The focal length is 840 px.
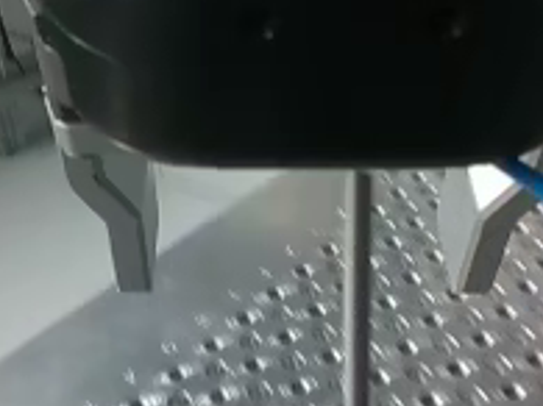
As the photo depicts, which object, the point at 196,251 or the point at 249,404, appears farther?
the point at 196,251

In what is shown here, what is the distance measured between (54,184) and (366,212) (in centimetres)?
175.7

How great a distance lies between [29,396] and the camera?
297 millimetres

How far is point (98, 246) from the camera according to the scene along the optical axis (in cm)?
167.2

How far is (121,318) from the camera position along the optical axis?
0.335m

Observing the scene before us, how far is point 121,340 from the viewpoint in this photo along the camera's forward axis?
324 mm

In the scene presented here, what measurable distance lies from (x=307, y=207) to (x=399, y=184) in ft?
0.162

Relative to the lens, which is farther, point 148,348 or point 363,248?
point 148,348

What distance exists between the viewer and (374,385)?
0.974ft

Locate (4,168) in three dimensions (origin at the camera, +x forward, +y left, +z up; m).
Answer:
(1.996, 0.637, 0.083)

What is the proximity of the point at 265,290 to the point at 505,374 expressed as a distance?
0.101 meters

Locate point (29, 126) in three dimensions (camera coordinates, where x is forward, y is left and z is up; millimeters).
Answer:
(2159, 623, 197)

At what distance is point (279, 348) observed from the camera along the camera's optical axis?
0.316 meters

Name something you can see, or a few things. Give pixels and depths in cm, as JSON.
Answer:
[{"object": "slim metal post", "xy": [357, 337], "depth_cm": 24.9}]

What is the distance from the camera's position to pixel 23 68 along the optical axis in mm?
2058

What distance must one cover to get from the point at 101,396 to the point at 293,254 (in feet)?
0.370

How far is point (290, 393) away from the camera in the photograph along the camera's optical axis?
295mm

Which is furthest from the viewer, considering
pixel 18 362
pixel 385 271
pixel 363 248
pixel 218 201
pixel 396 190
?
pixel 218 201
